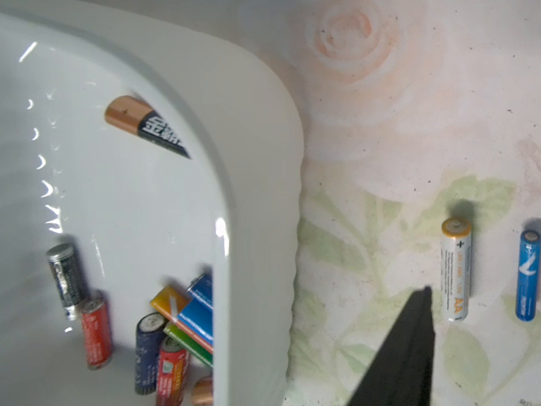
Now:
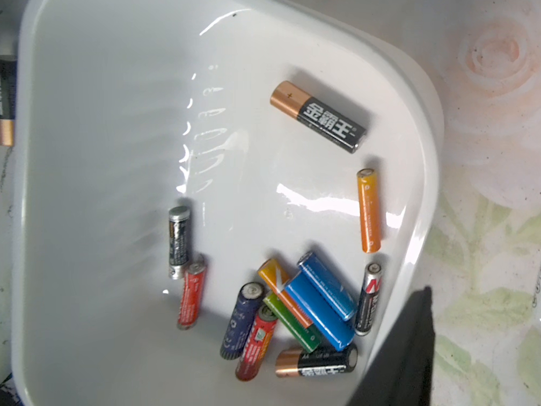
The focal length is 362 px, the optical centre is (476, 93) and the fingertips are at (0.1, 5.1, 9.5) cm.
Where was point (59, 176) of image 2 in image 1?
out of view
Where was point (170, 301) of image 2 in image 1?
[77, 342]
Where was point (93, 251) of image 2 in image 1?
out of view
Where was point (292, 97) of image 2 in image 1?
[128, 113]
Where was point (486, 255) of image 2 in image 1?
[386, 255]
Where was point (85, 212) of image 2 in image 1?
out of view
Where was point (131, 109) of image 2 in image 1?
out of view
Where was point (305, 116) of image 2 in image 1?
[145, 132]
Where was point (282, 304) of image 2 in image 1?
[183, 333]
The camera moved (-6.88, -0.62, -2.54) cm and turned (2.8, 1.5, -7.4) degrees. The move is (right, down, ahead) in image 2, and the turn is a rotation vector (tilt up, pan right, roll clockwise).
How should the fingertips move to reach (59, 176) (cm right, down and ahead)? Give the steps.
Same point in image 1: out of view, so can't triangulate
Depth by eye ≈ 15.8 cm
Right of the camera ≈ -18.3 cm
Down from the camera ≈ 3.3 cm
From the fingertips = (right, down, depth) - fingertips = (-18.3, 3.3, 15.8) - (0.1, 5.1, 9.5) = (-18.4, -1.8, 6.3) cm
If I closed now, would that point be between the fingertips? no
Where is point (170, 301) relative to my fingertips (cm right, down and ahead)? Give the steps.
Same point in image 1: (77, 342)
Lens distortion: small
Without the rotation = (77, 342) rotated by (-2.8, -1.5, 7.4) degrees = (9, 319)
Parallax in x = 9 - 170 = -161 px
Pixels from centre = 9 - 476 = -467 px
Depth = (focal length · move right - pixels from centre · move ahead) / parallax = (362 · (-6.88) - (-467) · (-2.54)) / (-161) = (-2490.56 - 1186.18) / (-161) = -3676.74 / (-161) = 22.8 cm
Right of the camera ≈ -19.4 cm
Down from the camera ≈ 12.2 cm
From the fingertips = (right, down, depth) - fingertips = (-19.4, 12.2, 22.8) - (0.1, 5.1, 9.5) = (-19.5, 7.1, 13.3) cm
If I closed now, would that point be between the fingertips? no
